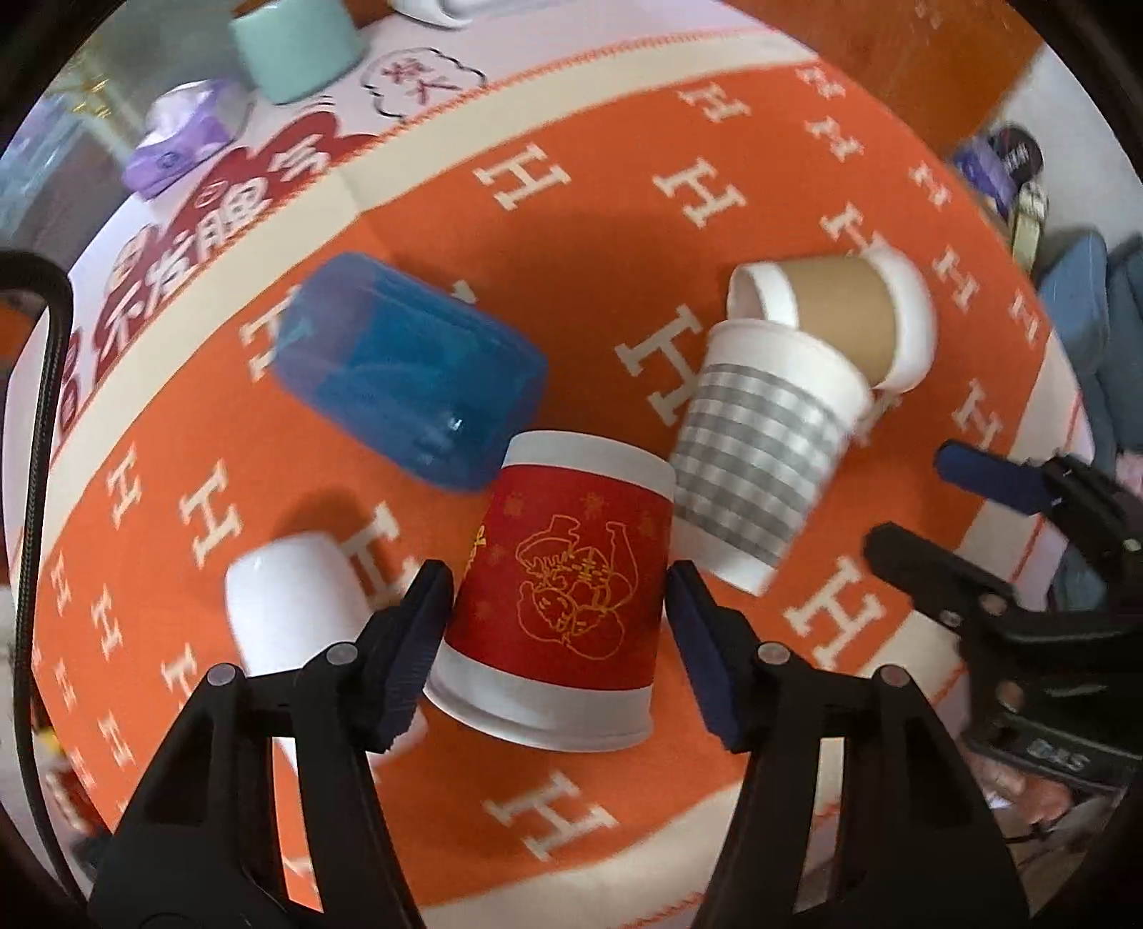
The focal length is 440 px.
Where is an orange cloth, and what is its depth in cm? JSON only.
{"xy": [614, 165], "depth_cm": 23.5}
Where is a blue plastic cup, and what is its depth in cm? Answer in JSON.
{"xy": [406, 372], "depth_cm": 15.2}
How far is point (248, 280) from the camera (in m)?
0.23
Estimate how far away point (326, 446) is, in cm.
20.2
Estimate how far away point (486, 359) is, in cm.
15.5
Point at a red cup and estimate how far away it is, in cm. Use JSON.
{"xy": [563, 600], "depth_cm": 10.4}
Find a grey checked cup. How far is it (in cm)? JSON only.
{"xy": [764, 457], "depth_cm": 13.6}
